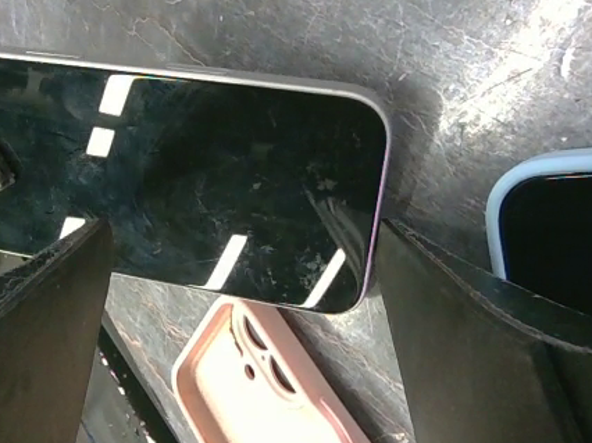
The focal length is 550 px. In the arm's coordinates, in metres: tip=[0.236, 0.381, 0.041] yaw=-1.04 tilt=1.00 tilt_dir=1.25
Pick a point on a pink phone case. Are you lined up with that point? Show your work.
Pink phone case: at (271, 425)
Where the gripper would land if lowered vertically: (252, 230)
Offset right in the image ≈ -0.019 m (as if seen from straight overhead; perspective puts the point's pixel right of the landing spot)
Offset up in the image ≈ -0.086 m
Image right, in the arm's axes = (cos(yaw), sin(yaw)) = (cos(-1.04), sin(-1.04)) = (0.506, -0.862)
Image up, in the arm's axes = (-sin(yaw), cos(yaw)) = (0.862, 0.506)
Move = offset right × image right + offset up × image up = -0.019 × (0.506, -0.862) + (-0.086) × (0.862, 0.506) = (-0.084, -0.027) m
Goal = tip + move = (0.236, 0.381) + (-0.084, -0.027) = (0.152, 0.354) m
Length of the move = √((-0.084)² + (-0.027)²) = 0.088 m
Lined up (within 0.02 m)? 0.088 ≥ 0.02, so no
